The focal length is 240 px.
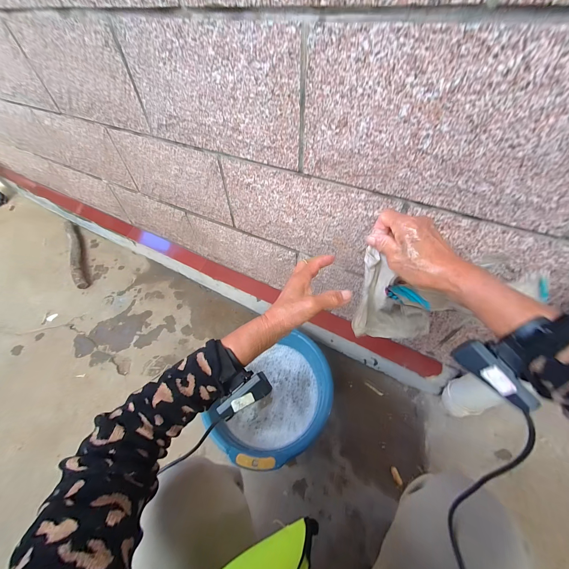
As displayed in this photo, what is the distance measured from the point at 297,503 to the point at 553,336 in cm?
63.6

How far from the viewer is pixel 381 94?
32.0 cm

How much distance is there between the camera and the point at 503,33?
243 millimetres

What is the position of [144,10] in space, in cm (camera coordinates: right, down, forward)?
(-23.3, -45.7, 40.6)

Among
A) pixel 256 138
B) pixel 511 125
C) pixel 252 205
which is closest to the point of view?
pixel 511 125

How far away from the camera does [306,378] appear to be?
2.287 ft

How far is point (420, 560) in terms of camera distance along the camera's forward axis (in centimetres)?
29.7

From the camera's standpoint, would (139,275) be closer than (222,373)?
No

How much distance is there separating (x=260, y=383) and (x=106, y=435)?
16.1 cm

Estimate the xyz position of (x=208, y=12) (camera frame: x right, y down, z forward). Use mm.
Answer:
(-113, -404, 360)

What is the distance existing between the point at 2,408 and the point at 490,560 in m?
1.219

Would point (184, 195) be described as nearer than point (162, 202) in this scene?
Yes

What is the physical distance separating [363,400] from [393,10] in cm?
78.2

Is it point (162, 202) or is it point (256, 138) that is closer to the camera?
point (256, 138)

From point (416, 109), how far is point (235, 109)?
0.987ft

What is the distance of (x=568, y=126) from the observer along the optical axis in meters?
0.260

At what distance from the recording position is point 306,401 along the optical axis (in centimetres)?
66.1

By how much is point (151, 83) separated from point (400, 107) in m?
0.487

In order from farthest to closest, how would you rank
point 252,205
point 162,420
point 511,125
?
point 252,205 → point 511,125 → point 162,420

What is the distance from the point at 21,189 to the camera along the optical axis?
4.574 ft

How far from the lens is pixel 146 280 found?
1029 mm

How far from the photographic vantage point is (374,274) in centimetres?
35.0

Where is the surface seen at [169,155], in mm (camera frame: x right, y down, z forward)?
(-292, -328, 619)
